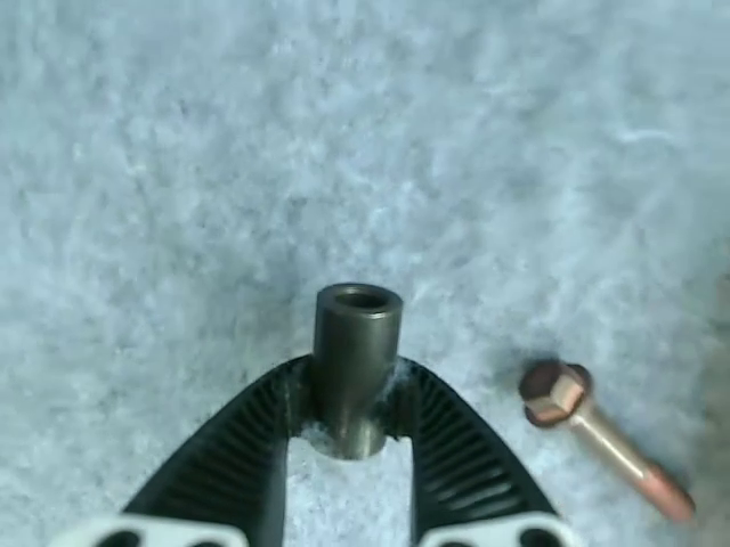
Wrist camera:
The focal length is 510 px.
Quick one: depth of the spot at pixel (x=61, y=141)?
Looks like 11.8 cm.
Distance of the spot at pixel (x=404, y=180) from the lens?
12.4 cm.
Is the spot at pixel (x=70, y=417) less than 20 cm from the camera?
Yep
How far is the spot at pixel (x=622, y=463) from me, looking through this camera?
Looks like 14.6 cm.
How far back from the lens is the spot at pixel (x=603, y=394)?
About 14.7 cm.
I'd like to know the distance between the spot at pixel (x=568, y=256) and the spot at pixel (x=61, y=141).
They're about 12.5 cm apart.
